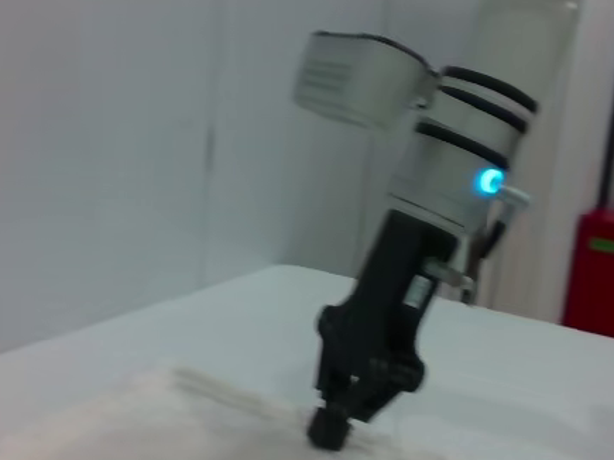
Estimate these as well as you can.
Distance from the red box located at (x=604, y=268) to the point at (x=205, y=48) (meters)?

Around 2.505 m.

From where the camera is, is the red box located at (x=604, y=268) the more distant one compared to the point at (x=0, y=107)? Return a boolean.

True

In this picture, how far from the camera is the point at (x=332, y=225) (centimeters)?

Around 110.8 cm.

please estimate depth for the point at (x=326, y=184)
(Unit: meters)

Around 1.071 m.

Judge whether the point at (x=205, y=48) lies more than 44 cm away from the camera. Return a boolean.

True

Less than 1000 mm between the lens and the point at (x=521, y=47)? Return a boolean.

True

